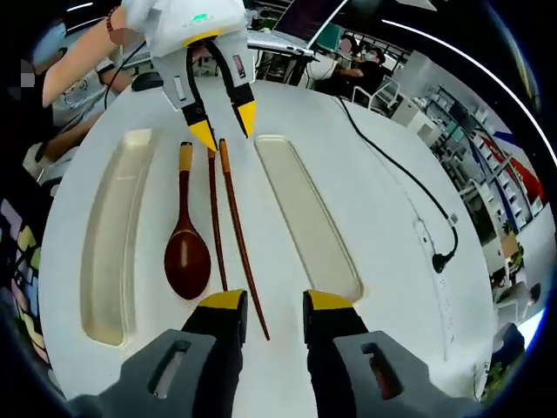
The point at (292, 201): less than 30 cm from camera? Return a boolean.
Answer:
true
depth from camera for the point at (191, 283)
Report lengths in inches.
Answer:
It's about 4.7 in away.
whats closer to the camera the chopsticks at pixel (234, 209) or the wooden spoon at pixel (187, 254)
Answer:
The wooden spoon is nearer the lens.
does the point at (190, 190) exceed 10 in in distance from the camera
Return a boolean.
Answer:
false
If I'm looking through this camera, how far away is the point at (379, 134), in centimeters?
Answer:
Roughly 41.9 cm.
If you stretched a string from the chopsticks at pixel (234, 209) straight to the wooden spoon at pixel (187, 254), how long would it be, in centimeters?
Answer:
Estimated: 6.7 cm.
